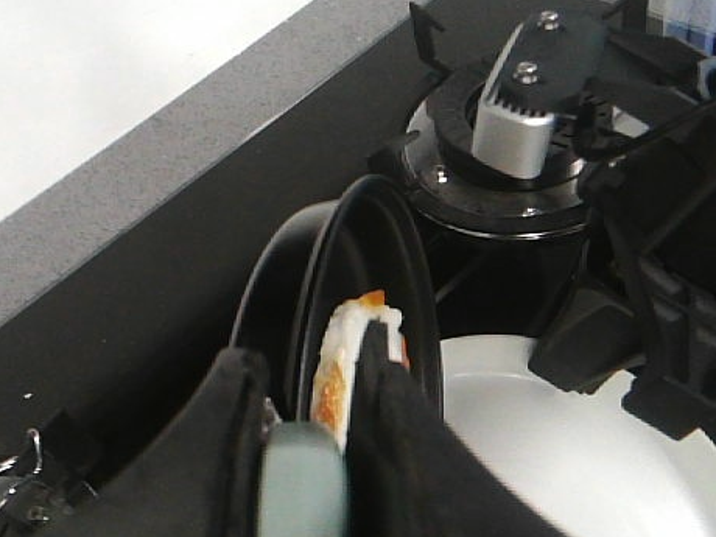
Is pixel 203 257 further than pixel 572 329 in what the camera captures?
Yes

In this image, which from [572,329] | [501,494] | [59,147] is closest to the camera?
[501,494]

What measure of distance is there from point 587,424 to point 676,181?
132 mm

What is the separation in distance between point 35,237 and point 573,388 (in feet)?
1.363

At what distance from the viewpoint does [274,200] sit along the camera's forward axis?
537 mm

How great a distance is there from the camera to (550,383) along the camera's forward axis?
13.41 inches

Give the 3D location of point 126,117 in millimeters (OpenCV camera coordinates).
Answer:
(-191, -125, 620)

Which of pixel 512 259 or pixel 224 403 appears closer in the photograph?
pixel 224 403

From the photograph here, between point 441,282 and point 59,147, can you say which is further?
point 59,147

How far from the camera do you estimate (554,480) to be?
1.115 ft

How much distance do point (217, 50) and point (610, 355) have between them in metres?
0.461

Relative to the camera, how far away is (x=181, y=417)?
0.093 metres

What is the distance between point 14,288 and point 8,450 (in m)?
0.135

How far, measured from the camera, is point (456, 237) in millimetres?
474

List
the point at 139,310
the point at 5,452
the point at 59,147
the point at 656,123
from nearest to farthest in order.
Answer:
the point at 656,123, the point at 5,452, the point at 139,310, the point at 59,147

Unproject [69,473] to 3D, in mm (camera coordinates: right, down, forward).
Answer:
(-155, 110, 410)

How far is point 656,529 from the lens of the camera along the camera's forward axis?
0.324 meters

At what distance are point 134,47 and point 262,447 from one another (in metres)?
0.560

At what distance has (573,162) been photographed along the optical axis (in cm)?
46.4

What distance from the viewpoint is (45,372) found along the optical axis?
47.9 cm

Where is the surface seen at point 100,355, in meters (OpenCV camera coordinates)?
(-0.163, 0.055, 0.479)

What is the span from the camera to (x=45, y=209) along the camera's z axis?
1.924ft

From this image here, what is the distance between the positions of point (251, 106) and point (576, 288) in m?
0.388
